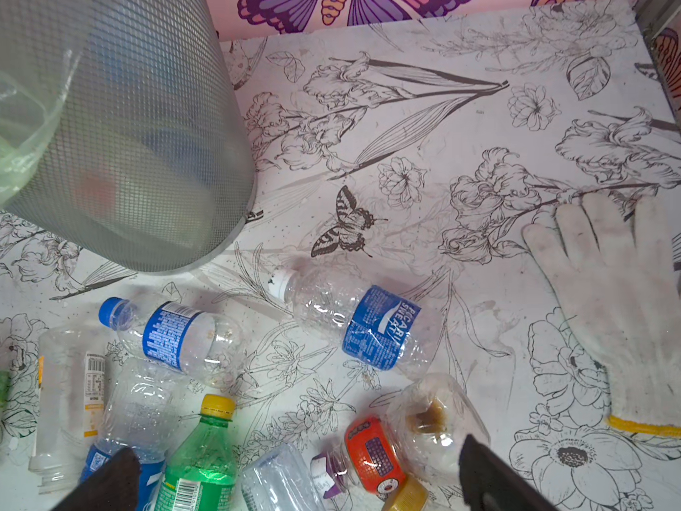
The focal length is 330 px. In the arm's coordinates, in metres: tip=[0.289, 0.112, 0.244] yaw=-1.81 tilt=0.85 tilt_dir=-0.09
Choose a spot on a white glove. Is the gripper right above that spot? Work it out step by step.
White glove: at (645, 328)
Spot straight below the gripper: (342, 433)
Error right in the picture ~ 0.278 m
Error up in the picture ~ 0.086 m
Picture right, in the arm's axes = (cos(yaw), sin(yaw)) = (cos(-1.81), sin(-1.81)) = (-0.237, -0.972)
Picture up, in the arm's axes = (-sin(yaw), cos(yaw)) = (0.972, -0.237)
Move = error right * picture right + error up * picture up = 0.278 * (-0.237, -0.972) + 0.086 * (0.972, -0.237) = (0.018, -0.291) m
Goal = tip + move = (0.289, 0.112) + (0.018, -0.291) = (0.307, -0.179) m
Length of the move = sqrt(0.018**2 + (-0.291)**2) = 0.292 m
Lined up (within 0.02 m)? 0.292 >= 0.02, so no
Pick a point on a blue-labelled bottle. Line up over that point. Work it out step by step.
Blue-labelled bottle: at (192, 340)
Spot straight below the gripper: (342, 433)
Error right in the picture ~ -0.130 m
Error up in the picture ~ 0.071 m
Picture right, in the arm's axes = (cos(yaw), sin(yaw)) = (cos(-1.81), sin(-1.81)) = (-0.237, -0.972)
Picture up, in the arm's axes = (-sin(yaw), cos(yaw)) = (0.972, -0.237)
Move = error right * picture right + error up * picture up = -0.130 * (-0.237, -0.972) + 0.071 * (0.972, -0.237) = (0.100, 0.110) m
Goal = tip + move = (0.289, 0.112) + (0.100, 0.110) = (0.389, 0.222) m
Length of the move = sqrt(0.100**2 + 0.110**2) = 0.149 m
Lined up before the move (within 0.02 m)? 0.149 >= 0.02, so no
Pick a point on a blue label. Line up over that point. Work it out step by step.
Blue label: at (384, 315)
Spot straight below the gripper: (342, 433)
Error right in the picture ~ 0.041 m
Error up in the picture ~ 0.087 m
Picture right, in the arm's axes = (cos(yaw), sin(yaw)) = (cos(-1.81), sin(-1.81)) = (-0.237, -0.972)
Picture up, in the arm's axes = (-sin(yaw), cos(yaw)) = (0.972, -0.237)
Move = error right * picture right + error up * picture up = 0.041 * (-0.237, -0.972) + 0.087 * (0.972, -0.237) = (0.075, -0.060) m
Goal = tip + move = (0.289, 0.112) + (0.075, -0.060) = (0.364, 0.052) m
Length of the move = sqrt(0.075**2 + (-0.060)**2) = 0.096 m
Lined up before the move (within 0.02 m)? 0.096 >= 0.02, so no
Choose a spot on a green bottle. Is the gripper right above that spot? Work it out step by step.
Green bottle: at (192, 507)
Spot straight below the gripper: (342, 433)
Error right in the picture ~ -0.115 m
Error up in the picture ~ -0.050 m
Picture right, in the arm's axes = (cos(yaw), sin(yaw)) = (cos(-1.81), sin(-1.81)) = (-0.237, -0.972)
Picture up, in the arm's axes = (-sin(yaw), cos(yaw)) = (0.972, -0.237)
Move = error right * picture right + error up * picture up = -0.115 * (-0.237, -0.972) + (-0.050) * (0.972, -0.237) = (-0.021, 0.124) m
Goal = tip + move = (0.289, 0.112) + (-0.021, 0.124) = (0.268, 0.236) m
Length of the move = sqrt((-0.021)**2 + 0.124**2) = 0.126 m
Lined up (within 0.02 m)? 0.126 >= 0.02, so no
